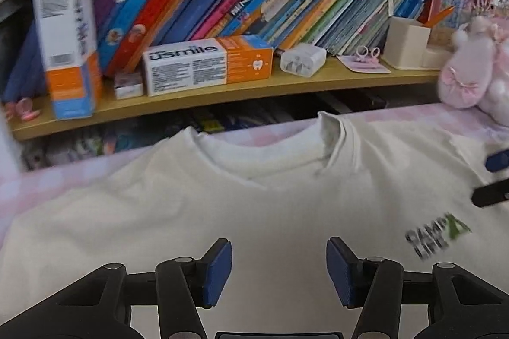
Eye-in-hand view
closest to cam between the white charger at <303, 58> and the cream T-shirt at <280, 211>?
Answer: cream T-shirt
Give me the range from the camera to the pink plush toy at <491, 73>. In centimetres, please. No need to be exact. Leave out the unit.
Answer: 41
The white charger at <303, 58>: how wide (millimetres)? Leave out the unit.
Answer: 57
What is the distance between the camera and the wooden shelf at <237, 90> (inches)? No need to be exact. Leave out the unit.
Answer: 14
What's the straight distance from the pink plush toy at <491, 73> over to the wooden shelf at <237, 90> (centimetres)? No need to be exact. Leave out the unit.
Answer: 39
